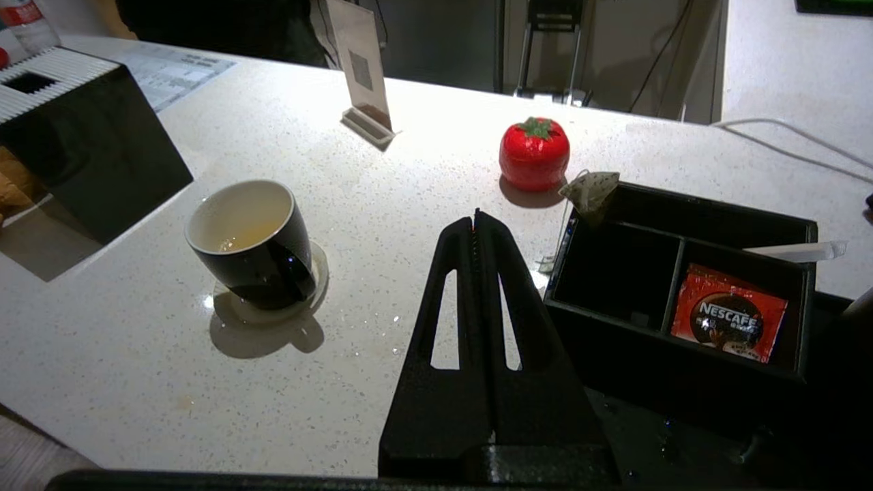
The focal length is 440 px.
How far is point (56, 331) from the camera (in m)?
0.420
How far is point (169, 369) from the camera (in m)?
0.382
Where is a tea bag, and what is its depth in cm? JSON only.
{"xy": [592, 191], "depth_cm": 31.9}
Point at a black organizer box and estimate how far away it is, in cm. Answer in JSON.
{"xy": [671, 362], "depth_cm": 28.5}
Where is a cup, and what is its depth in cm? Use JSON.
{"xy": [256, 253], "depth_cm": 33.5}
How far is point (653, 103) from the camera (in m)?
1.547
